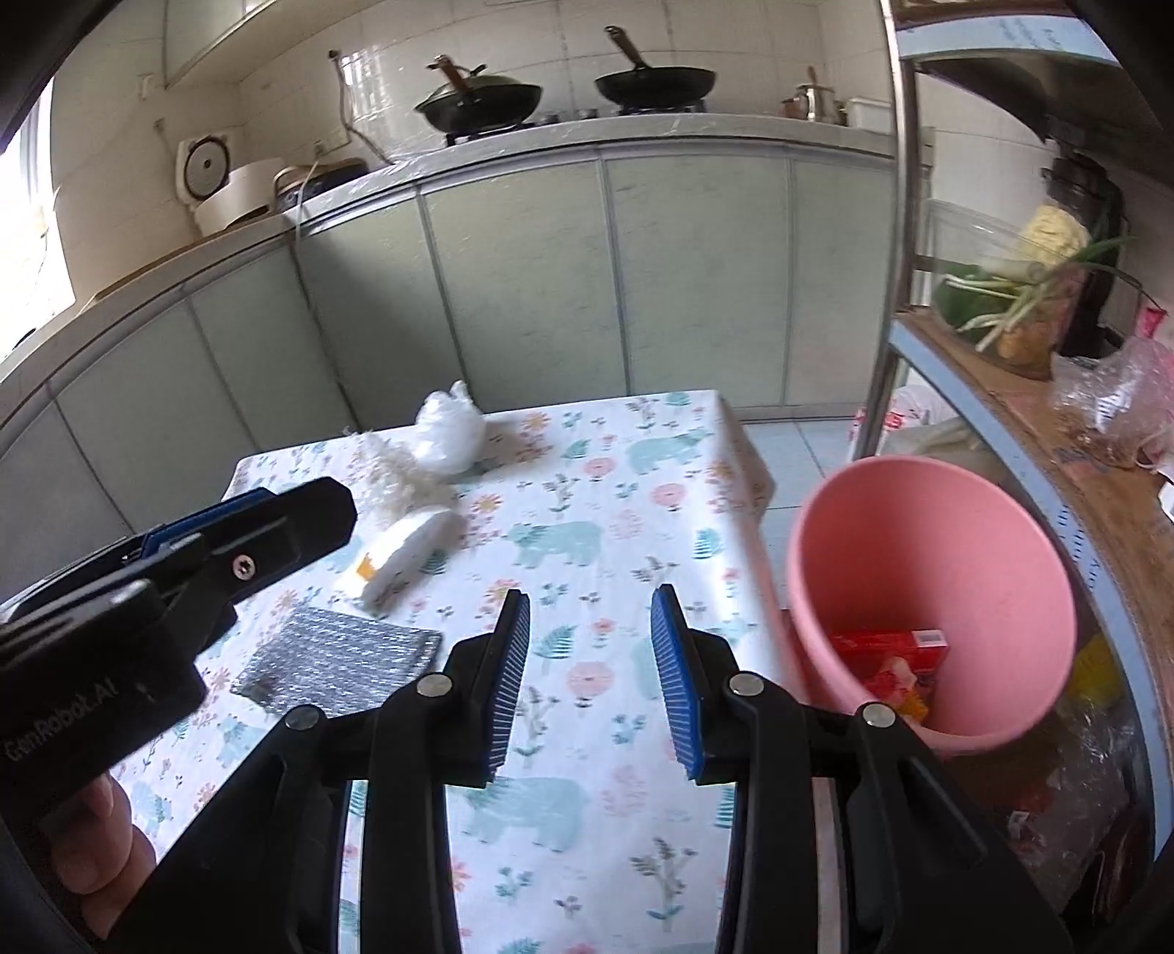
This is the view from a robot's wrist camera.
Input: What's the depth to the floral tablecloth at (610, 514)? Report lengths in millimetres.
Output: ~304 mm
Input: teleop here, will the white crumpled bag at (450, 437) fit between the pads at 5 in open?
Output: Yes
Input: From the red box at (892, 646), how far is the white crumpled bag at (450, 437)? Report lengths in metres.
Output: ~0.41 m
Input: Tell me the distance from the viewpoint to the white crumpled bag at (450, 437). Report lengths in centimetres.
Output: ~33 cm
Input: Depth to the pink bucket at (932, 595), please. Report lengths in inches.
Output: ~12 in
